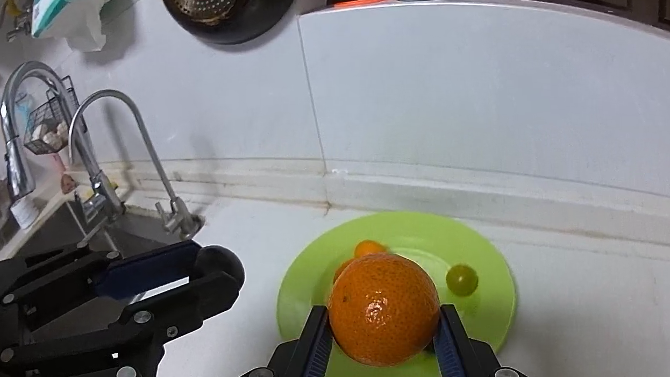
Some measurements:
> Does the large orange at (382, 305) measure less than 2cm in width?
no
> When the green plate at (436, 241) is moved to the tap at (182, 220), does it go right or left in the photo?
left
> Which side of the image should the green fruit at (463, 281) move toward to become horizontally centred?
left
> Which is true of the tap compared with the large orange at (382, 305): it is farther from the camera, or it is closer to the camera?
farther
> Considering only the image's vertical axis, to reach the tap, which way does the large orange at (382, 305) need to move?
up
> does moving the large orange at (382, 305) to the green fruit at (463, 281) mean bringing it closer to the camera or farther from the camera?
farther
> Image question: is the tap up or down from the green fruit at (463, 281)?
up
